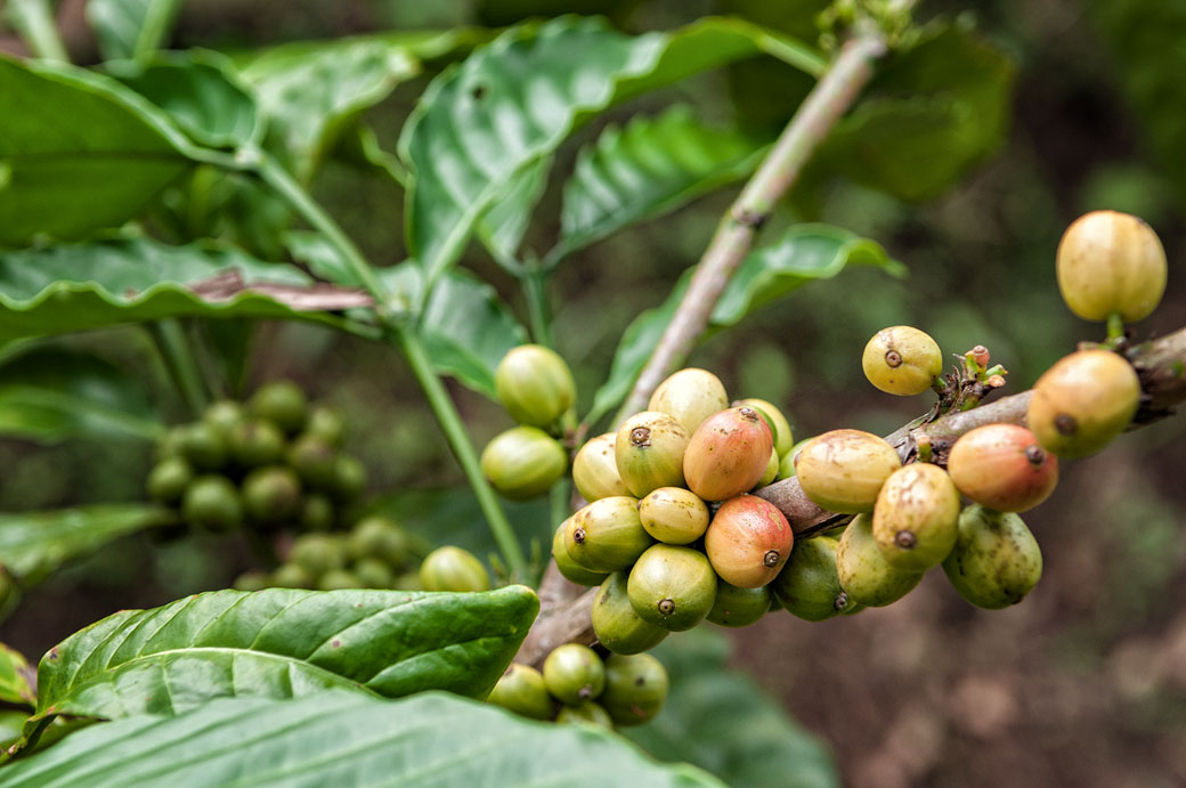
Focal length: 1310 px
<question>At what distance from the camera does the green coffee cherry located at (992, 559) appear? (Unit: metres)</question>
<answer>0.168 m</answer>
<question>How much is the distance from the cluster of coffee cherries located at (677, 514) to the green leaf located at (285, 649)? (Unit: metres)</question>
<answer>0.059 m</answer>
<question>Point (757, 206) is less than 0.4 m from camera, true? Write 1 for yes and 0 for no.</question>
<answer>1</answer>
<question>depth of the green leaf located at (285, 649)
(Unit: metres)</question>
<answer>0.186 m</answer>
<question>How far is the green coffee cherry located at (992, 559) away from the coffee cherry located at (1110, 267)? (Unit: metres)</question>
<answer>0.039 m</answer>
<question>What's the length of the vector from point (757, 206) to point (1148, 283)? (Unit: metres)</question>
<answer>0.122 m</answer>
